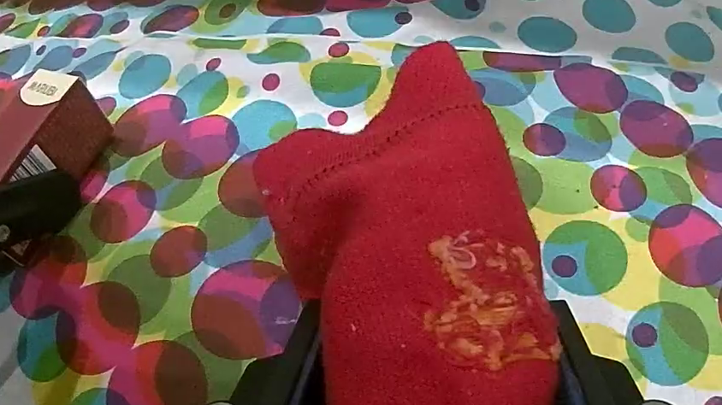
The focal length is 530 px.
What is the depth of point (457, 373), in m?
0.078
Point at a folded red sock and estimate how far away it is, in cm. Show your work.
Position in the image: (429, 252)
Edges: (320, 330), (540, 265)
Apparent size = sqrt((540 - 320)**2 + (330 - 265)**2) = 229 px
Physical size ~ 4.0 cm
Distance from the camera = focal length * physical size / apparent size = 530 * 4.0 / 229 = 9.3 cm
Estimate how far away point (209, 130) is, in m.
0.170
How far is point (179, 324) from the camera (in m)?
0.126
